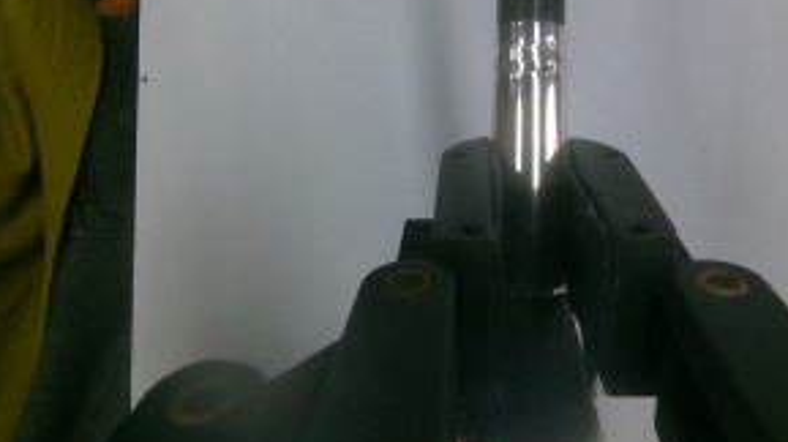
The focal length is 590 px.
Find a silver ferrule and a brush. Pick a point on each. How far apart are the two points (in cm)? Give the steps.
Silver ferrule: pixel (530, 118), depth ≈ 8.6 cm
Brush: pixel (527, 426), depth ≈ 8.1 cm
Gap in the image plane ≈ 4.3 cm
Depth gap = 8.6 − 8.1 = 0.5 cm
Distance = √(gap in the image plane² + depth gap²) = √(4.3² + 0.5²) = 4.3 cm
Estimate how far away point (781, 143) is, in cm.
18.5
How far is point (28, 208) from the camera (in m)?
0.260
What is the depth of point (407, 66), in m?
0.195
